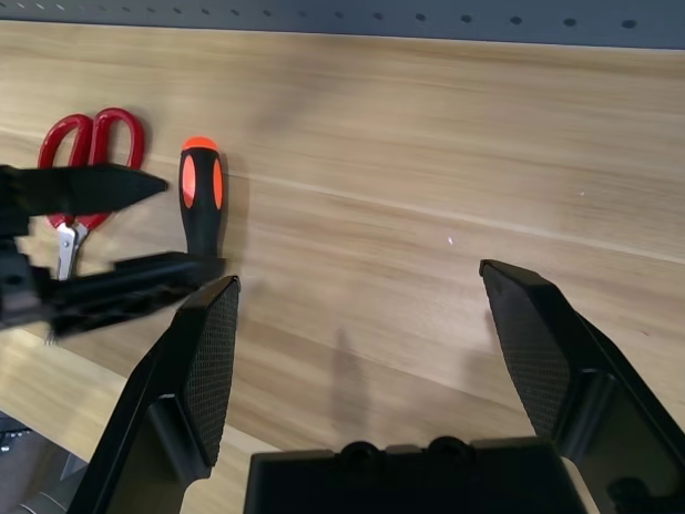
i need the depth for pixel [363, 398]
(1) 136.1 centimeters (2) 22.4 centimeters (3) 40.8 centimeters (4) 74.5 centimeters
(2) 22.4 centimeters
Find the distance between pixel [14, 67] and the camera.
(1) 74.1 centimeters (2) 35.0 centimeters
(2) 35.0 centimeters
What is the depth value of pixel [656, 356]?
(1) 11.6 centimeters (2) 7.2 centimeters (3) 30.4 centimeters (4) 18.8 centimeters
(4) 18.8 centimeters
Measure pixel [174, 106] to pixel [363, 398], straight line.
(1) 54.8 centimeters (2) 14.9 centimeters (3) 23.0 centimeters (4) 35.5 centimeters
(3) 23.0 centimeters
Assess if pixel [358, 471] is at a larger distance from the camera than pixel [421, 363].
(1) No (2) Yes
(1) No
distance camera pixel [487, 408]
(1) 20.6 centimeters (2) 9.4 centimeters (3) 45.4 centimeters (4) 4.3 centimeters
(1) 20.6 centimeters
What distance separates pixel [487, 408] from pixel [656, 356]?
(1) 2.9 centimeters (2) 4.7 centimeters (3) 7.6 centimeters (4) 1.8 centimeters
(3) 7.6 centimeters
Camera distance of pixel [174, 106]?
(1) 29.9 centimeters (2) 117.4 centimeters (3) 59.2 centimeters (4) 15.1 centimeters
(1) 29.9 centimeters
